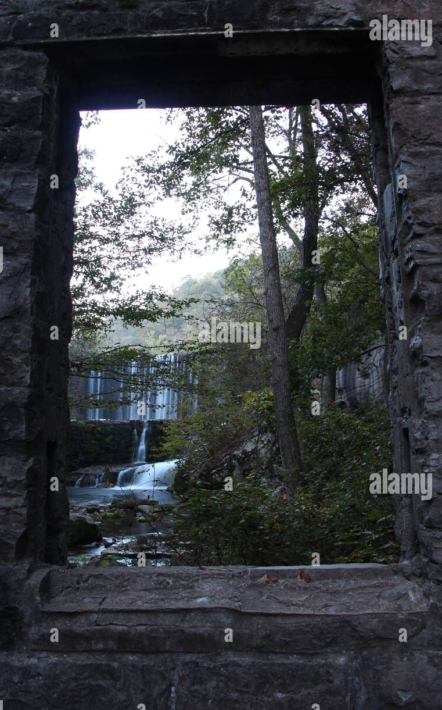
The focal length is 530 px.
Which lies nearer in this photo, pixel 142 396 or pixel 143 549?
pixel 143 549

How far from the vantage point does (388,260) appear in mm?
2749

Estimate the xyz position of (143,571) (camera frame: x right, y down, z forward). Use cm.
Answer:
(-36, 101, 246)

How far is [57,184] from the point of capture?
2.75 metres

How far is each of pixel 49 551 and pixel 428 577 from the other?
5.88 feet

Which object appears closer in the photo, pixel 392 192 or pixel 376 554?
pixel 392 192

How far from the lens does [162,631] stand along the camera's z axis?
2.15m

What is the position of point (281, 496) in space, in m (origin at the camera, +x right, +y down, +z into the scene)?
(0.66, 1.54, 5.70)

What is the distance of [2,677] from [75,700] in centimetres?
32

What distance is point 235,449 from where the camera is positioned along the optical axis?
38.2ft

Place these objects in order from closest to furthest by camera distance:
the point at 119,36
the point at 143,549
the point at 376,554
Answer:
1. the point at 119,36
2. the point at 376,554
3. the point at 143,549

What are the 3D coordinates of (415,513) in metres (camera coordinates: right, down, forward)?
(0.87, 0.70, 2.33)

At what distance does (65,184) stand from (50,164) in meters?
0.26

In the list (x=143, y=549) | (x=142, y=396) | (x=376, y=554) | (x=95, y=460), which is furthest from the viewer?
(x=95, y=460)

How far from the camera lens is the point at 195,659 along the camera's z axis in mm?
2126

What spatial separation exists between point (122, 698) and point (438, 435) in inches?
65.9

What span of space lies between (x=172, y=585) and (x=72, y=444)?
49.6ft

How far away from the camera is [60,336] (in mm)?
2761

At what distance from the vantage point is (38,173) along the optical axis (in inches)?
98.1

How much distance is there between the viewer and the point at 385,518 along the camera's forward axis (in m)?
4.57

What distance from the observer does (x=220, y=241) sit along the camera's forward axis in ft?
41.8

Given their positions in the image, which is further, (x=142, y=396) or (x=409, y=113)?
(x=142, y=396)

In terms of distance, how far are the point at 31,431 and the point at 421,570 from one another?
1805mm
